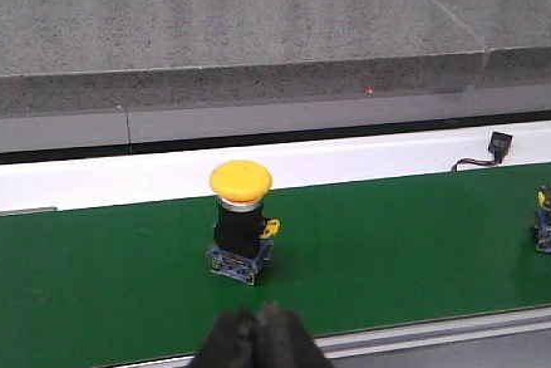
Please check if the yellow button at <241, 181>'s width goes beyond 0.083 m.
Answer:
Nope.
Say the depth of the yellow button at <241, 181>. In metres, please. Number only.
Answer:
0.369
